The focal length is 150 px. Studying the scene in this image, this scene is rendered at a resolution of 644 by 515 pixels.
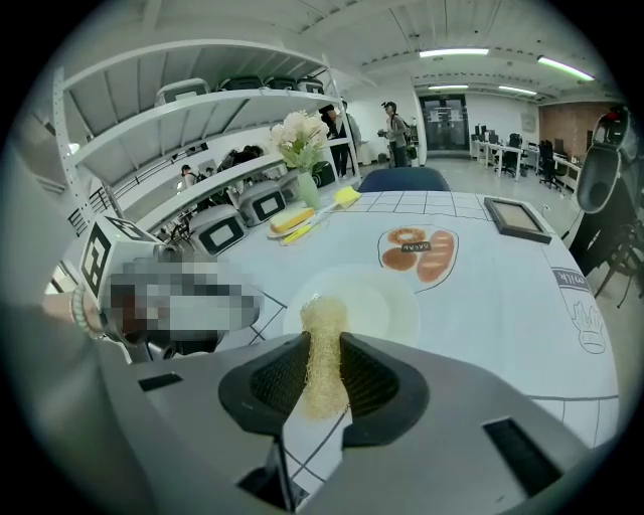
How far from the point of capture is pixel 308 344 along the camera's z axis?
0.323ft

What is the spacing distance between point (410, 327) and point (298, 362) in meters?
0.108

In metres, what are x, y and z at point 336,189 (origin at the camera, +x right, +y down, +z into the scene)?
(0.105, -0.652, 1.347)

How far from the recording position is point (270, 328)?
0.184 meters

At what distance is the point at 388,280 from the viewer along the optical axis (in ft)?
0.590

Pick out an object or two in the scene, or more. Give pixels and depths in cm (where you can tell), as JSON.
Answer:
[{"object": "empty white plate", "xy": [375, 304], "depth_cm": 16.6}, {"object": "pale yellow mesh scrubber", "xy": [322, 348]}]

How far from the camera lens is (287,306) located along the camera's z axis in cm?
20.7

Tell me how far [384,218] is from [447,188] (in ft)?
0.882

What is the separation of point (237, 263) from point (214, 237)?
56.0cm

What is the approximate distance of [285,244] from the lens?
357mm

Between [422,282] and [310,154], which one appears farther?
[310,154]

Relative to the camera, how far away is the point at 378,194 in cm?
44.6

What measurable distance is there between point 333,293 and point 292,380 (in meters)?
0.129

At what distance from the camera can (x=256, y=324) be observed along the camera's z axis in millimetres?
194

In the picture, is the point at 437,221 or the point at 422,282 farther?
the point at 437,221

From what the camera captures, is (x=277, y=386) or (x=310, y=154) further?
(x=310, y=154)

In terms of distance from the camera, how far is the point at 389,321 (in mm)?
144

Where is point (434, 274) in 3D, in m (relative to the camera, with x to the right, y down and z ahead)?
(0.141, 0.019, 0.172)
